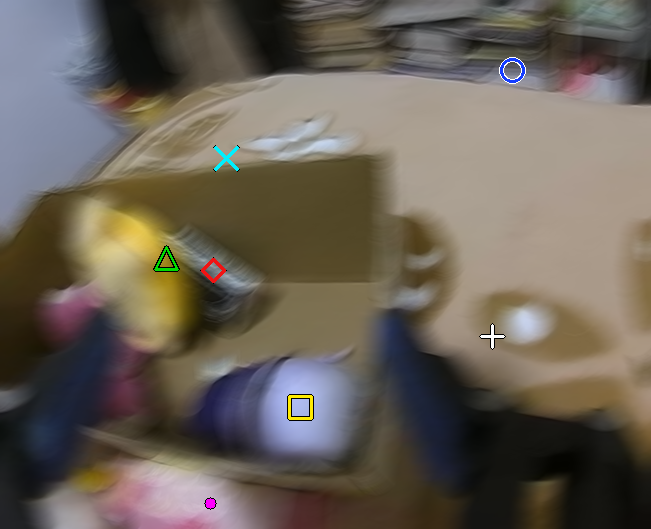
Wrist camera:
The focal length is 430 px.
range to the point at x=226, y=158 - 41.9 centimeters
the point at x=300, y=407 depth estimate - 19.4 centimeters
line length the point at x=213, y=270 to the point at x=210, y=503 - 14.3 centimeters
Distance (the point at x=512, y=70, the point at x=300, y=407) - 106.1 centimeters
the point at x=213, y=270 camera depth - 26.4 centimeters
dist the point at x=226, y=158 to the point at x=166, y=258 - 21.6 centimeters
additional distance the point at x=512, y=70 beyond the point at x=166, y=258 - 72.3 centimeters
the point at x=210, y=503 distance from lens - 19.6 centimeters
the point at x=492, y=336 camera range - 25.1 centimeters
